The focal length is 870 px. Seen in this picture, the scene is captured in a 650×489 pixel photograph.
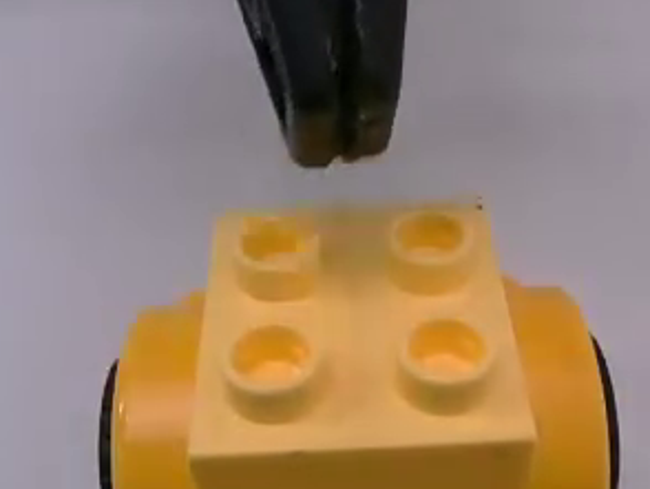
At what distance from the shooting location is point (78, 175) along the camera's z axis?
0.177 m

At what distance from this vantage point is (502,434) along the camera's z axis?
76mm

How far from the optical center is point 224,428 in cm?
7.9

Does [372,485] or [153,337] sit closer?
[372,485]

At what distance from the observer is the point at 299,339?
0.085 meters

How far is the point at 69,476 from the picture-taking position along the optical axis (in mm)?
126

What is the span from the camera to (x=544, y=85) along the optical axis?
7.54 inches

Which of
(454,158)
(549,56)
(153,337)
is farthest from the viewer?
(549,56)

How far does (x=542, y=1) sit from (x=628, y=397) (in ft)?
0.405

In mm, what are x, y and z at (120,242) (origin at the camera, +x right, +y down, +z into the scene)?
(-37, 0, 162)

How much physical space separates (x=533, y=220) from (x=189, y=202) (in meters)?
0.065

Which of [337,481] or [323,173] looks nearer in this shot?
[337,481]

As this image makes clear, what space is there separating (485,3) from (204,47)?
70 mm

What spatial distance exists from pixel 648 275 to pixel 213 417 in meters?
0.095

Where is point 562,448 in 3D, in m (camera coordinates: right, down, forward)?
(0.026, 0.022, 0.091)

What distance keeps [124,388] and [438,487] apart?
0.037 metres

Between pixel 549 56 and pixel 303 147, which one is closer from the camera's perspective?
pixel 303 147

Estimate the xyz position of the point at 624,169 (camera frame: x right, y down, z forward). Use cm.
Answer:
(5.9, -1.5, 16.8)

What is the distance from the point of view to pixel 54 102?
19.7 centimetres

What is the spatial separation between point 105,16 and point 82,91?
0.110 ft

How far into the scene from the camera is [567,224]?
15.8 cm

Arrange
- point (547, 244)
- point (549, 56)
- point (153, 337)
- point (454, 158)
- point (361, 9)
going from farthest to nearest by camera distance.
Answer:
1. point (549, 56)
2. point (454, 158)
3. point (547, 244)
4. point (153, 337)
5. point (361, 9)

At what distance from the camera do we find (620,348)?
0.136 m
